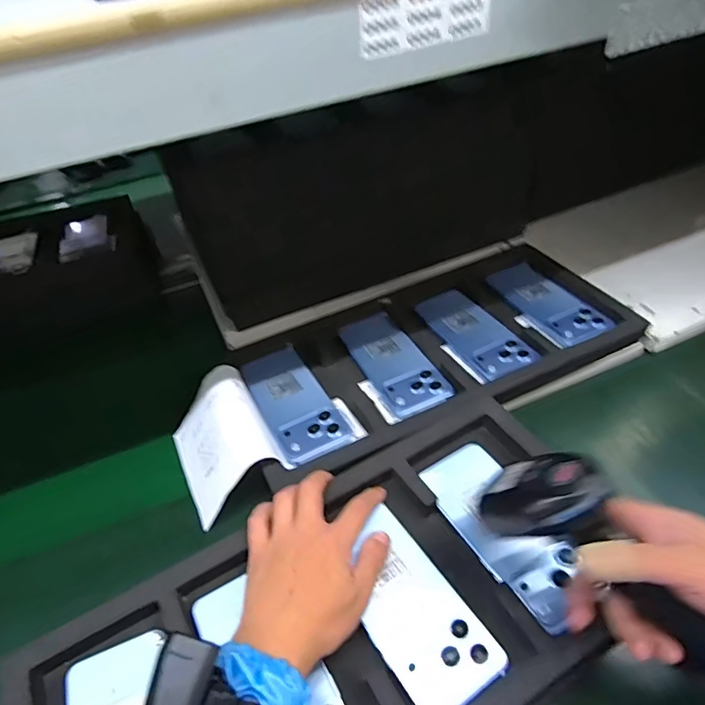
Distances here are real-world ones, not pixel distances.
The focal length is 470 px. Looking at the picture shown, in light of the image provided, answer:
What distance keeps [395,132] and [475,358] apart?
1.180 feet

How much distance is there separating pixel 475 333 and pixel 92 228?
0.586 meters

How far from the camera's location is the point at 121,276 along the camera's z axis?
28.81 inches

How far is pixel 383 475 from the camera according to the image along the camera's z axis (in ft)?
1.399

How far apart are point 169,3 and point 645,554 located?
0.391m

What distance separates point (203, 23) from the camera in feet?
0.843

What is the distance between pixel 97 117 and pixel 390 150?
0.440 m

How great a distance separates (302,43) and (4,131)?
22.9cm

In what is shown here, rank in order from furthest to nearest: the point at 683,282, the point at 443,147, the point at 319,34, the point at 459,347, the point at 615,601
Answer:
1. the point at 443,147
2. the point at 683,282
3. the point at 459,347
4. the point at 319,34
5. the point at 615,601

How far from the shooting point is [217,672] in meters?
0.255

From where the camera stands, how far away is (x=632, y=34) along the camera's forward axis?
37.3cm

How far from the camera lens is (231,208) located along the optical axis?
0.600 meters

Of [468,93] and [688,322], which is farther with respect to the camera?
[468,93]

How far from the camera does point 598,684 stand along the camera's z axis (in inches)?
14.86

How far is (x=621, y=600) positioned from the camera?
0.305m

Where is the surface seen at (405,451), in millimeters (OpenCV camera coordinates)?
(50, 96, 445)

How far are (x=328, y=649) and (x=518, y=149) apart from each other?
2.403 feet

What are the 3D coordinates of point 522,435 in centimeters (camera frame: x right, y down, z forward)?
(16.1, 8.1, 45.3)

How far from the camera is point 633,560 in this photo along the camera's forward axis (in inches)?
10.77

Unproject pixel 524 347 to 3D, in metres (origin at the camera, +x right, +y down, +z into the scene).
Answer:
(0.199, -0.004, 0.563)

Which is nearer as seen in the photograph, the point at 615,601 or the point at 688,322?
the point at 615,601

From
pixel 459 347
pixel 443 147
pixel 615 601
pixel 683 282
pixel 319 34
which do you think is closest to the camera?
pixel 615 601
